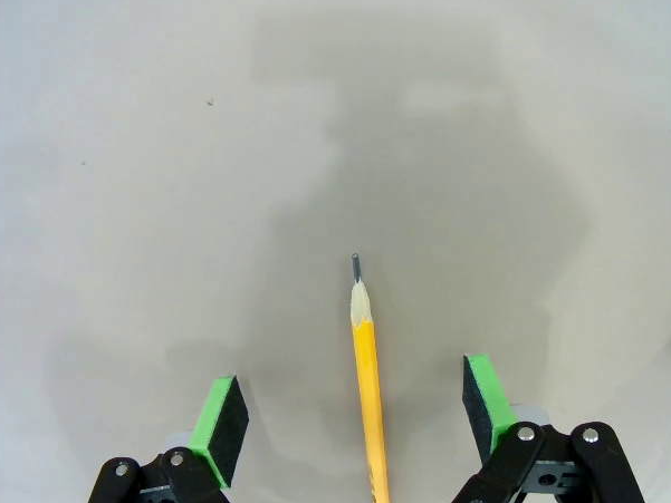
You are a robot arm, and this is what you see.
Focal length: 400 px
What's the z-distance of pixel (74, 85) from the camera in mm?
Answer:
About 124mm.
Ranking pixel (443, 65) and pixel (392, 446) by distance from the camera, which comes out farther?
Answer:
Pixel (392, 446).
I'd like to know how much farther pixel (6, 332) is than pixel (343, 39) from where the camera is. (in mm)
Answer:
About 45mm.
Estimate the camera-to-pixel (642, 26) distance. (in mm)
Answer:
About 104mm.
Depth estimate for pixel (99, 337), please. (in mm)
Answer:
About 157mm.
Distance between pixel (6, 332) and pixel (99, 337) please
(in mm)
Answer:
About 72mm.
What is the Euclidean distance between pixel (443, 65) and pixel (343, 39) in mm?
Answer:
About 33mm.
